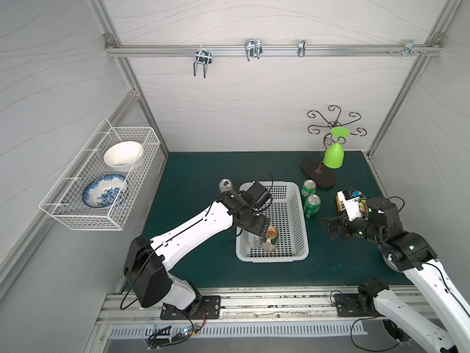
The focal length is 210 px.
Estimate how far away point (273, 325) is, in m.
0.721
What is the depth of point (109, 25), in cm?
76.2
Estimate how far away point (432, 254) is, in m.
0.476
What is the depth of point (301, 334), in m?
0.710
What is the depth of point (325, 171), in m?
1.165
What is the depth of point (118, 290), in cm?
83.0
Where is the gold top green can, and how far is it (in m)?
(271, 236), 0.807 m
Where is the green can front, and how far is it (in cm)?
(313, 202), 91.0 cm
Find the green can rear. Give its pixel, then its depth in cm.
(309, 187), 96.2 cm
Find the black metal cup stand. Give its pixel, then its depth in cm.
(322, 174), 113.9 cm
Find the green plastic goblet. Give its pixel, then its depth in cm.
(333, 158), 94.0 cm
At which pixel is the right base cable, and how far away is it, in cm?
(350, 332), 67.7 cm
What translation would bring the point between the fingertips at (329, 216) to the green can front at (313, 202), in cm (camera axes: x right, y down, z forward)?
-1.0, -2.3, 18.1
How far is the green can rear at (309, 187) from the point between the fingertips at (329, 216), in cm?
24.8
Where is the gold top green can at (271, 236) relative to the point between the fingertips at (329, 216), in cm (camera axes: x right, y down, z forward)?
-19.0, 9.0, 7.9
